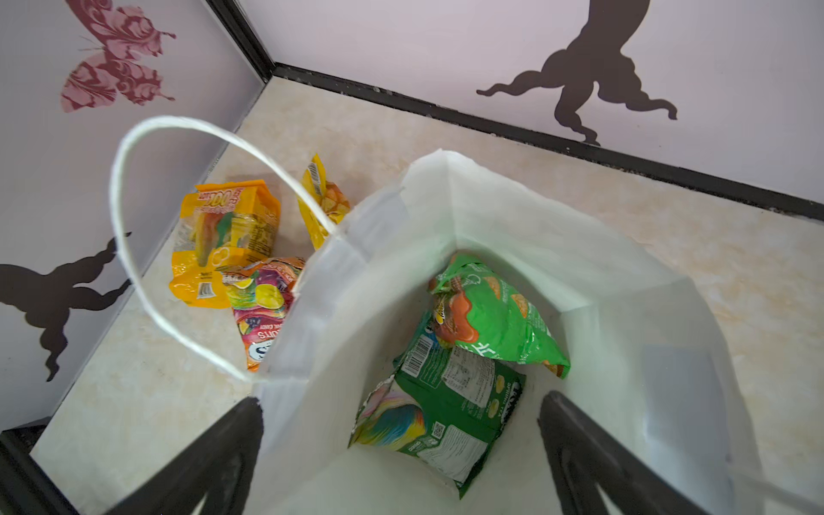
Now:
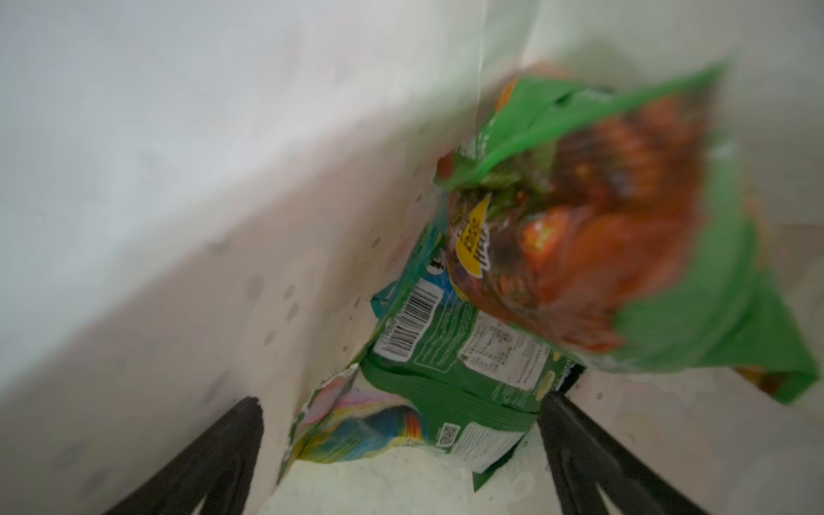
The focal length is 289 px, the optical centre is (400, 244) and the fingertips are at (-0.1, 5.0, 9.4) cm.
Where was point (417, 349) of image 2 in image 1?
[421, 371]
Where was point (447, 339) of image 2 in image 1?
[436, 367]
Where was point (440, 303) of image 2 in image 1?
[432, 347]
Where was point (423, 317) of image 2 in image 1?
[424, 353]
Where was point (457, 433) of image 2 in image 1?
[443, 430]
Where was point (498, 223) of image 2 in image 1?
[448, 305]
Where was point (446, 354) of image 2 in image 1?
[435, 377]
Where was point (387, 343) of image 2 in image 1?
[407, 365]
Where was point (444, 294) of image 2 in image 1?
[433, 343]
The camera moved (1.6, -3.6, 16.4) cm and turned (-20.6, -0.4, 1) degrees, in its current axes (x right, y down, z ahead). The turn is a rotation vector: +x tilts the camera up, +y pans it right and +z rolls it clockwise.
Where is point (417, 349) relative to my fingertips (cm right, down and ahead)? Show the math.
Match in image 1: (421, 371)
Lens distortion: small, but non-square pixels can throw off triangulation
Depth ≈ 13.1 cm
Right of the camera ≈ 0.8 cm
Down from the camera ≈ 4.5 cm
Offset = (right, down, depth) - fingertips = (0.8, 4.5, 13.1) - (-0.1, 5.0, 9.4) = (0.9, -0.5, 3.7) cm
Would closing now pinch that exact spot? no
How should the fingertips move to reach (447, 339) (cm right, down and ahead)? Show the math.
Match in image 1: (436, 367)
Lens distortion: small, but non-square pixels can throw off triangulation
Depth ≈ 13.5 cm
Right of the camera ≈ 2.2 cm
Down from the camera ≈ 4.2 cm
Offset = (right, down, depth) - fingertips = (2.2, 4.2, 13.5) - (-0.1, 5.0, 9.4) = (2.3, -0.8, 4.1) cm
Would closing now pinch that exact spot? no
